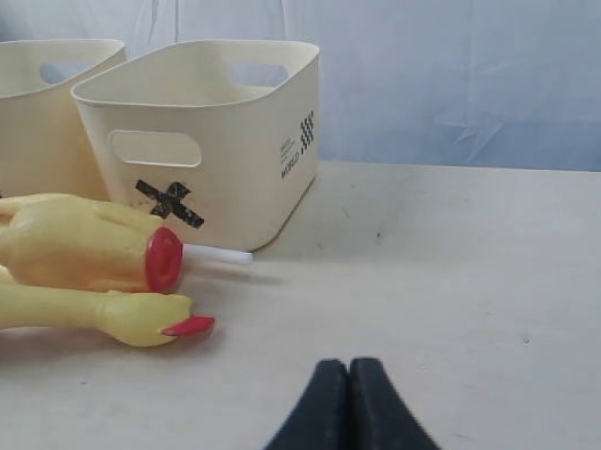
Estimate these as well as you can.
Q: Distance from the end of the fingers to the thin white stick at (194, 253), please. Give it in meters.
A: About 0.41 meters.
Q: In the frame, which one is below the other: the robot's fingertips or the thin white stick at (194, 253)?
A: The robot's fingertips.
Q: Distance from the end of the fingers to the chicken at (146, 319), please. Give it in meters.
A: About 0.30 meters.
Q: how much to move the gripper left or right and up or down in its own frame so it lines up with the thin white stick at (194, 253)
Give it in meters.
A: Left by 0.13 meters, down by 0.11 meters.
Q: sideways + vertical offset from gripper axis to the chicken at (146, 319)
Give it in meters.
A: Left by 0.13 meters, down by 0.11 meters.
